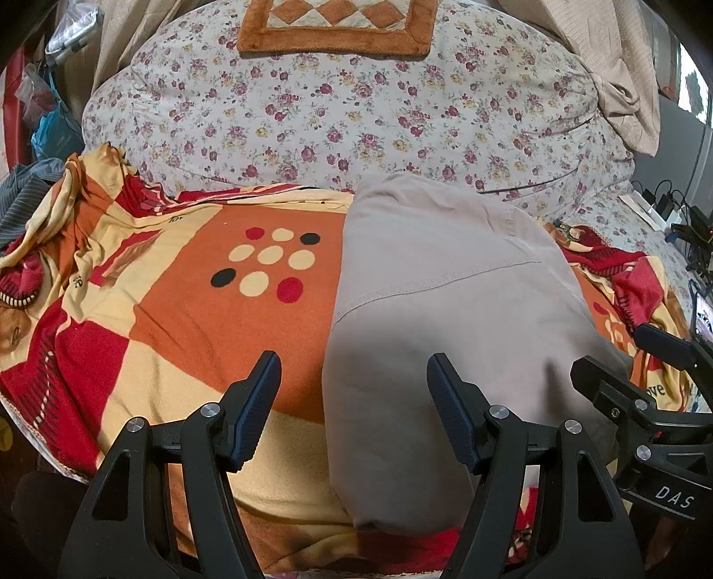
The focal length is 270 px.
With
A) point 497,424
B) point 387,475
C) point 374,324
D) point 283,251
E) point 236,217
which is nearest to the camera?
point 497,424

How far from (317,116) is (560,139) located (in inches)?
22.57

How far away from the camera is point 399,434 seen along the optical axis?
0.12m

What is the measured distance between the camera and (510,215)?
235mm

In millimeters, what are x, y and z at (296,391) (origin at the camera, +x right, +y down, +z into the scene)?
(-43, 75, 198)

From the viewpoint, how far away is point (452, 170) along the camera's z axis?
0.46 meters

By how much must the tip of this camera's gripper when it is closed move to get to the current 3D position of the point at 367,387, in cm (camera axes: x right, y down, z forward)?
(0.8, 1.5, 0.7)

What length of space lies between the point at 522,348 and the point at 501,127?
544 millimetres

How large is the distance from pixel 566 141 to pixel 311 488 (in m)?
0.80

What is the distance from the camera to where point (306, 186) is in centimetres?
47.3

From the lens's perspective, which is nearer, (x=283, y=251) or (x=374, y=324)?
(x=374, y=324)

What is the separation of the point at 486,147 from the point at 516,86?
0.670 ft

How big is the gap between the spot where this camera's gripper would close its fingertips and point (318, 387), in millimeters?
85

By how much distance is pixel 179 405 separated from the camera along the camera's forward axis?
0.17 metres

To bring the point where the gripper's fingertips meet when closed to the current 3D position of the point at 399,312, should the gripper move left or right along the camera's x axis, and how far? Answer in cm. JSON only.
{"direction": "right", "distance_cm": 2.9}

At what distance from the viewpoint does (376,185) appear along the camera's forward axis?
0.28m

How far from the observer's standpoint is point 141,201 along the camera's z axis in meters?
0.41

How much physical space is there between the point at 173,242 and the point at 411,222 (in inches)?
12.51

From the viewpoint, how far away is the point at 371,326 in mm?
164

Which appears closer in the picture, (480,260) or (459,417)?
(459,417)

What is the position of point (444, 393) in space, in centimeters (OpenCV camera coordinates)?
(3.4, 3.8, 9.4)

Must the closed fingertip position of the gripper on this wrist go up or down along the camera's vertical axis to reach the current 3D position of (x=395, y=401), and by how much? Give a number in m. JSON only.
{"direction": "down", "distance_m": 0.020}

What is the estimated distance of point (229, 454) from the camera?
61mm

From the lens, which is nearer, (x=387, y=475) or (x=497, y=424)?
(x=497, y=424)

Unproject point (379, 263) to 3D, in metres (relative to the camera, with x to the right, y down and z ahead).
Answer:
(0.020, -0.021, 0.203)

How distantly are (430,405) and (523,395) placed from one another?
0.06 m

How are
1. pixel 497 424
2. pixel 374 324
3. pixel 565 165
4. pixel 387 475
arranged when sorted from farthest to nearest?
pixel 565 165
pixel 374 324
pixel 387 475
pixel 497 424
